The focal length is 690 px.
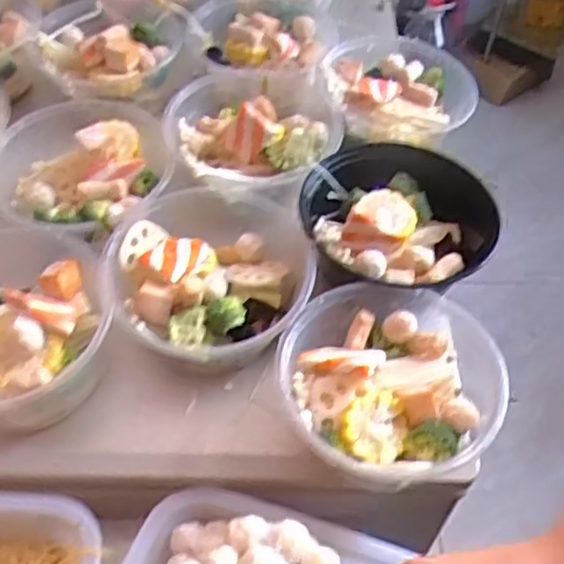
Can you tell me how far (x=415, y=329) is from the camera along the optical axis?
1.751ft

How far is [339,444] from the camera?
489mm

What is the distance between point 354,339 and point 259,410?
0.096m

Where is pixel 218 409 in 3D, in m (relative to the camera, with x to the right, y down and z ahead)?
(-0.051, 0.103, 0.558)

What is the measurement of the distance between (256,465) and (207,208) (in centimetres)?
23.3

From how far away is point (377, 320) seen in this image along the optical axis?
54.4 centimetres

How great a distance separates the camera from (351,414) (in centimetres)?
48.1

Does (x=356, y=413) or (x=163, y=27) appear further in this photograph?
(x=163, y=27)

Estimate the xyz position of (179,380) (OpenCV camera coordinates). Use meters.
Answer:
(-0.086, 0.083, 0.583)

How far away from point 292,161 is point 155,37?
28.5 centimetres

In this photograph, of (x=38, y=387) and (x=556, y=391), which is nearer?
(x=38, y=387)

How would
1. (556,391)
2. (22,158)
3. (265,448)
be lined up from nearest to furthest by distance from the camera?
(265,448) < (22,158) < (556,391)

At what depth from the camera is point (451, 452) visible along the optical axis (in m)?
0.477

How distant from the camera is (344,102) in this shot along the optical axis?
2.233ft

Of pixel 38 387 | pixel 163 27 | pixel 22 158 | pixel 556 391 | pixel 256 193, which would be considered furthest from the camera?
pixel 556 391

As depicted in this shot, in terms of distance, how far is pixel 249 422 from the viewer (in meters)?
0.549

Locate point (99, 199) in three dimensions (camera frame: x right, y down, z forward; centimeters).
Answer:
(-16.4, -7.4, 62.2)

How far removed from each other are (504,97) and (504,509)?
1411mm

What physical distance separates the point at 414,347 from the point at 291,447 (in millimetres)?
123

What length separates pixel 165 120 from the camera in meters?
0.656

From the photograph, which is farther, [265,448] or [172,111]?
[172,111]

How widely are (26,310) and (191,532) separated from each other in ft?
0.674

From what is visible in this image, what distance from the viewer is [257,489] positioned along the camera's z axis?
0.523 metres
